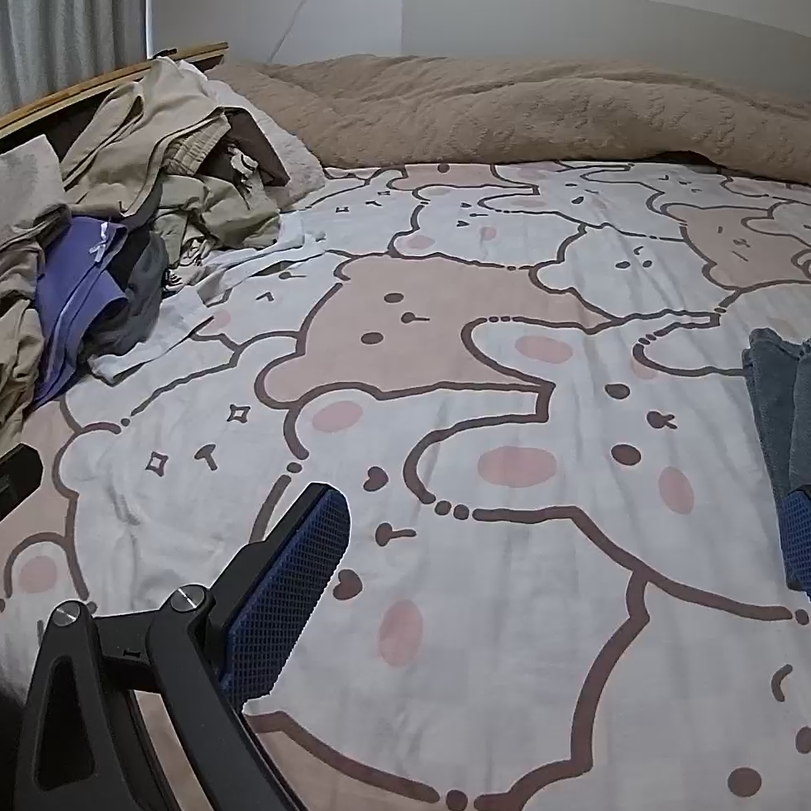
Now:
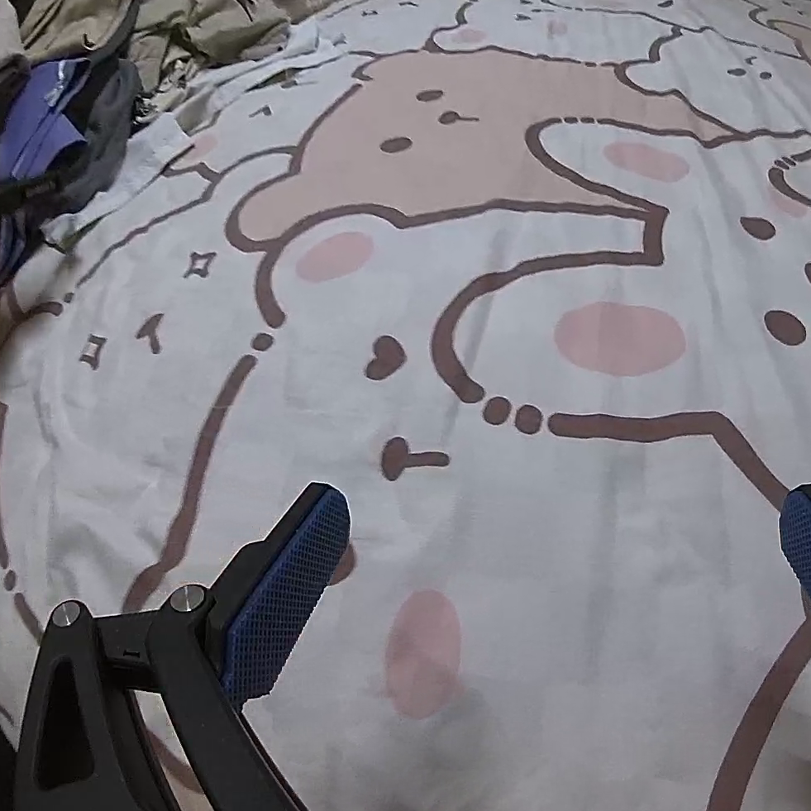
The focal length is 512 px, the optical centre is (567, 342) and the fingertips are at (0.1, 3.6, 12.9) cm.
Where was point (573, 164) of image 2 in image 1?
[492, 355]
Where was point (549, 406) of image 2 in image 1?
[473, 505]
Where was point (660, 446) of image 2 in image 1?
[538, 525]
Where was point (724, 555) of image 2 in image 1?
[575, 582]
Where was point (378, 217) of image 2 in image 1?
[363, 391]
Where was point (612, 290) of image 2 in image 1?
[512, 439]
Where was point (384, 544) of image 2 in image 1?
[378, 577]
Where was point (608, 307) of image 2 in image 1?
[510, 449]
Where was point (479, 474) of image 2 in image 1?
[432, 541]
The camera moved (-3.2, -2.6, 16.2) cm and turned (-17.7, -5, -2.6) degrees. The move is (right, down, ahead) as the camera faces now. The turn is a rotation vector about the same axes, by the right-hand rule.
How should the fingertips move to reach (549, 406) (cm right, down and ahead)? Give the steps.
In image 1: (473, 505)
Lens distortion: too large to triangulate
Estimated depth ≈ 22.0 cm
Right of the camera = (x − centre x) × depth / focal length = (549 − 567) × 22.0 / 512 = -0.8 cm
Down from the camera = (y − centre y) × depth / focal length = (406 − 342) × 22.0 / 512 = 2.8 cm
Offset = (right, down, depth) − fingertips = (-0.8, 2.8, 22.0) − (0.1, 3.6, 12.9) = (-0.9, -0.8, 9.1) cm
Between the fingers? no
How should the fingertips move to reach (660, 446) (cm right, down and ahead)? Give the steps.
In image 1: (538, 525)
Lens distortion: too large to triangulate
Estimated depth ≈ 21.0 cm
Right of the camera ≈ 3.9 cm
Down from the camera ≈ 4.4 cm
Offset = (right, down, depth) − fingertips = (3.9, 4.4, 21.0) − (0.1, 3.6, 12.9) = (3.8, 0.8, 8.1) cm
Between the fingers? no
